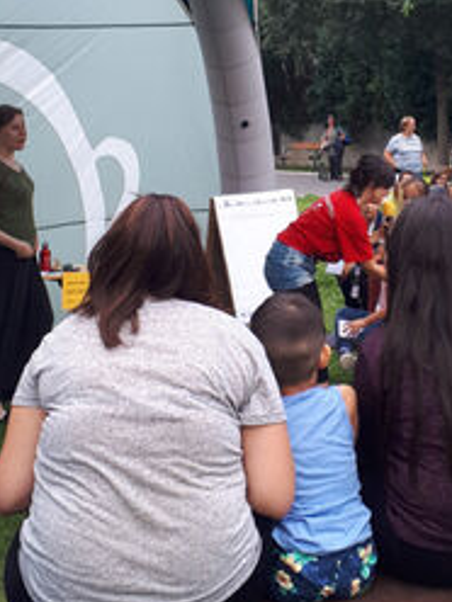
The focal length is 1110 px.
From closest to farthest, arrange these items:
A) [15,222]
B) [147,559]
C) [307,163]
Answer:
1. [147,559]
2. [15,222]
3. [307,163]

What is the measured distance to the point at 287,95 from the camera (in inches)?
1607

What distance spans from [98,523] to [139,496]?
0.11m

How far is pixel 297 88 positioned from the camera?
40816mm

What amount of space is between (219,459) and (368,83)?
115 feet

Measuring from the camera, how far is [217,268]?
8.26 meters

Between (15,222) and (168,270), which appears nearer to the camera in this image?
(168,270)

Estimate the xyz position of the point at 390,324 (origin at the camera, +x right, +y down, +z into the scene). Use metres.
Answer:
(0.41, 0.06, 2.76)

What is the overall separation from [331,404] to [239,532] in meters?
0.44

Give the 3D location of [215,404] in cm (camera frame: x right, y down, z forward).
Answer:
(-2, 22, 248)

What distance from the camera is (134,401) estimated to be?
2429 millimetres

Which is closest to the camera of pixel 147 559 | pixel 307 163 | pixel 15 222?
pixel 147 559

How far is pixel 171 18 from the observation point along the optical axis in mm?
8883

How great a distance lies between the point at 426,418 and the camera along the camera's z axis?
2.69m

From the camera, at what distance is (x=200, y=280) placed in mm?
2610

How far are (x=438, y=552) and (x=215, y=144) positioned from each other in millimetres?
6831

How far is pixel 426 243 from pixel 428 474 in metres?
0.56

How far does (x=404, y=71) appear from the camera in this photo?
34.9 m

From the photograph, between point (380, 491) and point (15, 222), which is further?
point (15, 222)

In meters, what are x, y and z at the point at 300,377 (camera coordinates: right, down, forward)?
(0.19, 0.19, 2.89)

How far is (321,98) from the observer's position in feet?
125

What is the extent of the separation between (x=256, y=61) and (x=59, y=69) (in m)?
1.58

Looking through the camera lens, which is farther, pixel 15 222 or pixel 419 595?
pixel 15 222
